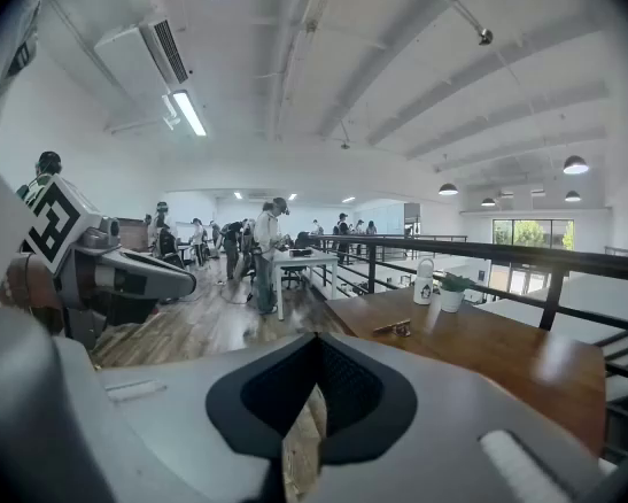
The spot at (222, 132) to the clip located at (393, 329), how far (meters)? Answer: 4.623
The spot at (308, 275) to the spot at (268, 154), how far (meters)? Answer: 2.950
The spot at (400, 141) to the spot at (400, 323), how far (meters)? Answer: 4.932
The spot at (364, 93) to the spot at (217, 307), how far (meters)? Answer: 4.317
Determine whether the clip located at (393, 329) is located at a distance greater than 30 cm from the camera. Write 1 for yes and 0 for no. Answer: 1
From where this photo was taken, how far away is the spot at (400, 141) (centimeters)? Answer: 380.6
